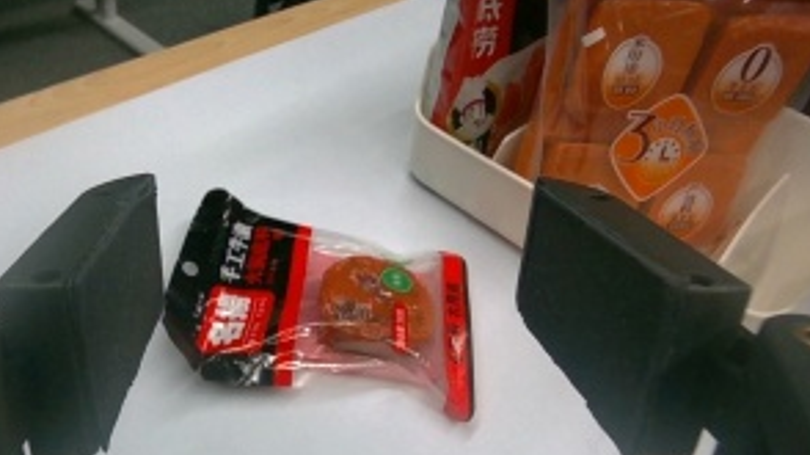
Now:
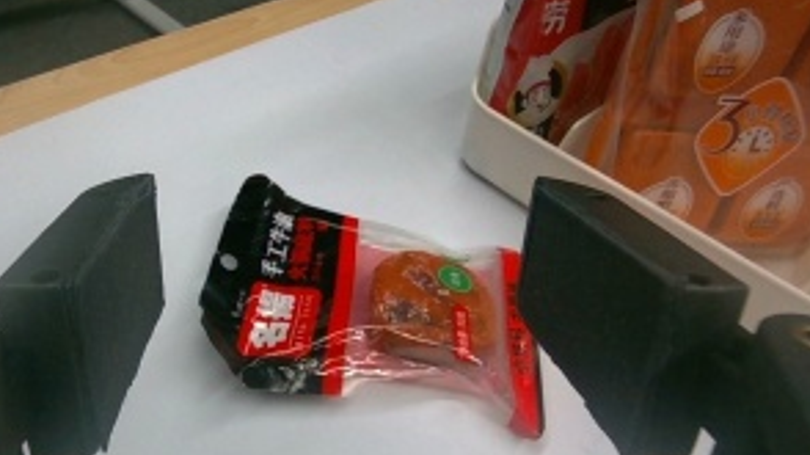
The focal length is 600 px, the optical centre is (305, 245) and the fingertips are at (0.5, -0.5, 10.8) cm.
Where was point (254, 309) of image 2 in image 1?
[213, 310]
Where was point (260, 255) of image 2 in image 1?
[219, 261]
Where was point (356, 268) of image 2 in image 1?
[307, 272]
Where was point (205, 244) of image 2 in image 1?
[170, 252]
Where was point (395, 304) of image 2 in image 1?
[341, 304]
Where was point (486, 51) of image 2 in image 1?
[426, 72]
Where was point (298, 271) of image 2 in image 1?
[254, 276]
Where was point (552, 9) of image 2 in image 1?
[482, 35]
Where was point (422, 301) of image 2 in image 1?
[366, 301]
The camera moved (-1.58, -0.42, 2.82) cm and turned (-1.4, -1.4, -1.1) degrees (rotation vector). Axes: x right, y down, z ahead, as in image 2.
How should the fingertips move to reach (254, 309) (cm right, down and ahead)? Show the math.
Same point in image 1: (213, 310)
Lens distortion: small
With the camera's turn undone = (213, 310) rotated by (1.4, 1.4, 1.1) degrees = (227, 293)
Disparity in x = 227 - 254 = -27 px
Pixels from centre = 227 - 305 = -78 px
Depth = (focal length * move right - pixels from centre * move ahead) / disparity = (600 * (-1.58) - (-78) * 2.82) / (-27) = (-948 - (-219.96)) / (-27) = -728.04 / (-27) = 27.0 cm
Right of the camera = (x - centre x) * depth / focal length = (254 - 305) * 27.0 / 600 = -2.3 cm
Down from the camera = (y - centre y) * depth / focal length = (309 - 245) * 27.0 / 600 = 2.9 cm
Offset = (right, down, depth) - fingertips = (-2.3, 2.9, 27.0) - (0.5, -0.5, 10.8) = (-2.8, 3.4, 16.2) cm
Between the fingers? no
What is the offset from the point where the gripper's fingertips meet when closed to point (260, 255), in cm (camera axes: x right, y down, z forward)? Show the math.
Same point in image 1: (219, 261)
Lens distortion: small
With the camera's turn undone = (219, 261) rotated by (1.4, 1.4, 1.1) degrees = (234, 245)
Disparity in x = 234 - 260 = -26 px
Pixels from centre = 234 - 305 = -71 px
Depth = (focal length * move right - pixels from centre * move ahead) / disparity = (600 * (-1.58) - (-71) * 2.82) / (-26) = (-948 - (-200.22)) / (-26) = -747.78 / (-26) = 28.8 cm
Right of the camera = (x - centre x) * depth / focal length = (260 - 305) * 28.8 / 600 = -2.2 cm
Down from the camera = (y - centre y) * depth / focal length = (255 - 245) * 28.8 / 600 = 0.5 cm
Offset = (right, down, depth) - fingertips = (-2.2, 0.5, 28.8) - (0.5, -0.5, 10.8) = (-2.7, 1.0, 18.0) cm
Between the fingers? no
